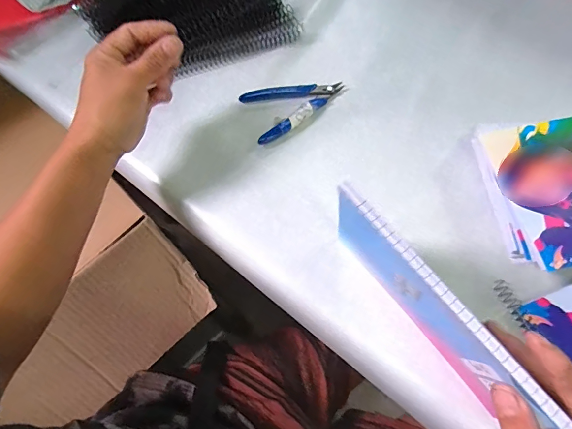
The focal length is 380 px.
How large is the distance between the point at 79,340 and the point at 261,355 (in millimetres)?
240

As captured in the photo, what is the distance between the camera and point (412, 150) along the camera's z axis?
41.4cm

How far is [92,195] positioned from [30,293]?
0.096 m

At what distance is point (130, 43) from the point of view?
1.098 feet

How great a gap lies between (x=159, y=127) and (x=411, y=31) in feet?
1.125

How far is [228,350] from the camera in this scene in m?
0.465

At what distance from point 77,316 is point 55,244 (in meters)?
0.209

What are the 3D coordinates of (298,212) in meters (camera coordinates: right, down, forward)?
(0.012, -0.002, 0.385)

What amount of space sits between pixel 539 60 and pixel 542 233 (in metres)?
0.261

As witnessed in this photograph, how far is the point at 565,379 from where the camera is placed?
19.4 cm

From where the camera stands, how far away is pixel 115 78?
1.040ft

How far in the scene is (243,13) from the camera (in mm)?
485

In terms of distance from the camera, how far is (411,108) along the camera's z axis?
43.5cm

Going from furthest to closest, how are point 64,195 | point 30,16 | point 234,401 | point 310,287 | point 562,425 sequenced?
point 30,16 → point 234,401 → point 310,287 → point 64,195 → point 562,425

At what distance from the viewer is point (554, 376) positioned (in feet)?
0.643

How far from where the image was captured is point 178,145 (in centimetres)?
41.9

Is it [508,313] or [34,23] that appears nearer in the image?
[508,313]

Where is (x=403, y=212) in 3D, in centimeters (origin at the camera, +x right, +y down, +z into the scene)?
(12.1, -0.2, 39.0)

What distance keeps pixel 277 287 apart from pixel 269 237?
49 mm

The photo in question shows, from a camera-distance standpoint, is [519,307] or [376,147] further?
[376,147]

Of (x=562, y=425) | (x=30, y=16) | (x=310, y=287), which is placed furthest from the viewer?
(x=30, y=16)

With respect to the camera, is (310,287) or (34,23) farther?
(34,23)

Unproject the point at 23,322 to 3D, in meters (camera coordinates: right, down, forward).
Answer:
(-0.224, 0.093, 0.323)
